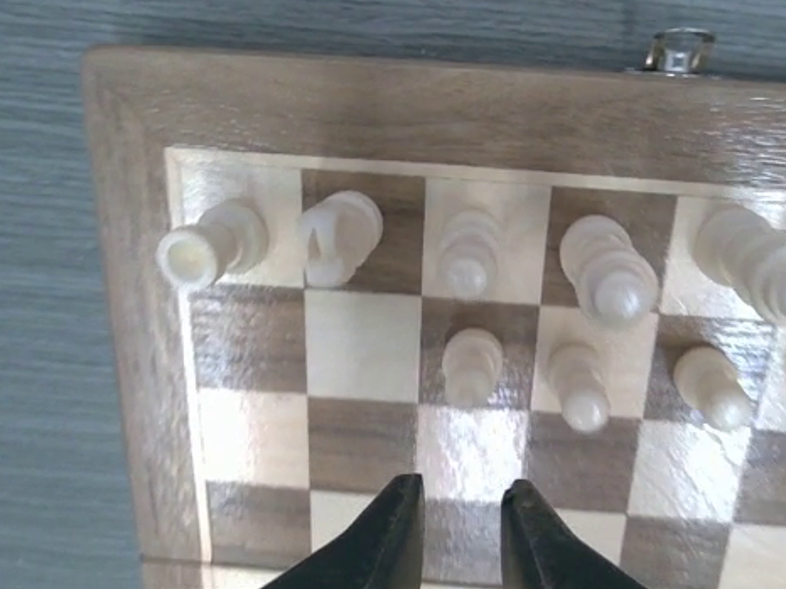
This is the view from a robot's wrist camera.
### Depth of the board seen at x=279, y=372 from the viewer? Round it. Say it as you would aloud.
Twenty centimetres.

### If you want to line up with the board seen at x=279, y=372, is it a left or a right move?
Left.

